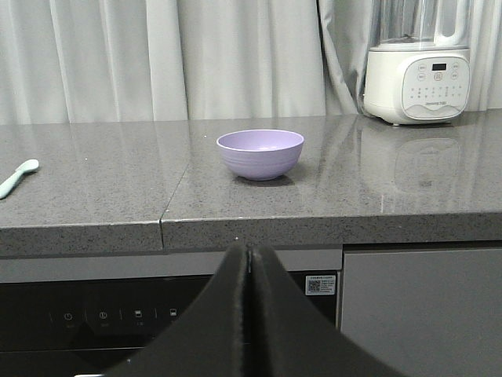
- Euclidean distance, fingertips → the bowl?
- 42.3cm
